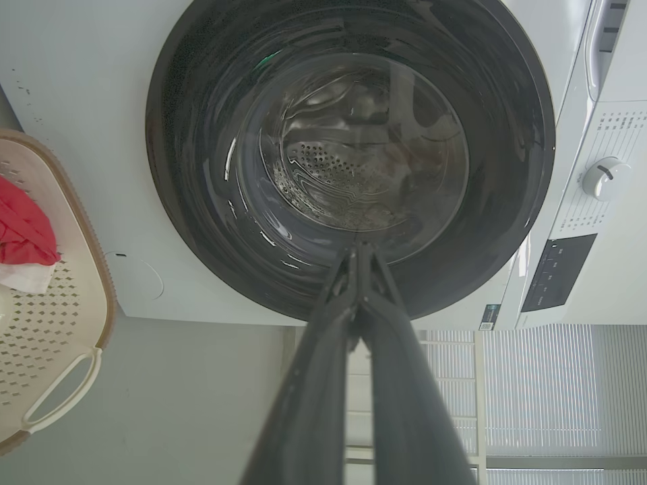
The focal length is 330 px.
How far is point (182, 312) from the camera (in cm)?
61.9
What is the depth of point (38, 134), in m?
0.433
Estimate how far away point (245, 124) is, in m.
0.431
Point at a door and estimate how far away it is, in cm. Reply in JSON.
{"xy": [206, 203], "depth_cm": 44.4}
